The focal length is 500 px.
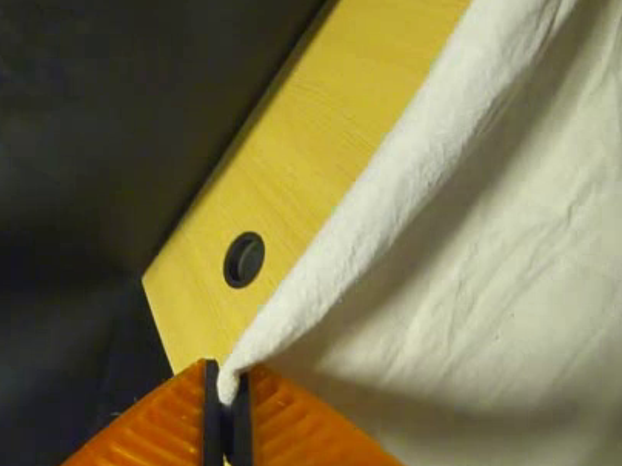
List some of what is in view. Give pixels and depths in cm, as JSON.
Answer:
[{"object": "yellow wooden table", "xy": [357, 68], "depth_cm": 40.9}]

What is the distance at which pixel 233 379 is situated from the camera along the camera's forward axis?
0.127 m

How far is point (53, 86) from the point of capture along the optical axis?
342mm

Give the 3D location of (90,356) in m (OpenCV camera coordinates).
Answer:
(-0.240, 0.167, 0.503)

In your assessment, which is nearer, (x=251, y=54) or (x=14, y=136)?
(x=14, y=136)

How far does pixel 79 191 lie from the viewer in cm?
41.2

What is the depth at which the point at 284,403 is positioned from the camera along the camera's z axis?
0.114 metres

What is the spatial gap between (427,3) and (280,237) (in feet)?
0.850

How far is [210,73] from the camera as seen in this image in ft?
1.382

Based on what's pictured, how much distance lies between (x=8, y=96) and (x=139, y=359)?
373 millimetres

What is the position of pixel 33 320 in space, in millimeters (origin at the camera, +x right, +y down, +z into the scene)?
(-276, 113, 441)

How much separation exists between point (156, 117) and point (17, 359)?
326 mm

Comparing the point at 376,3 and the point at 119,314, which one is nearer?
the point at 376,3

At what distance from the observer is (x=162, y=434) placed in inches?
3.83

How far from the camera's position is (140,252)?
19.35 inches

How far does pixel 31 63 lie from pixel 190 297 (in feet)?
0.950

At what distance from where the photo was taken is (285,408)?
0.369 ft

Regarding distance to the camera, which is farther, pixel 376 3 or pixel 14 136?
pixel 376 3
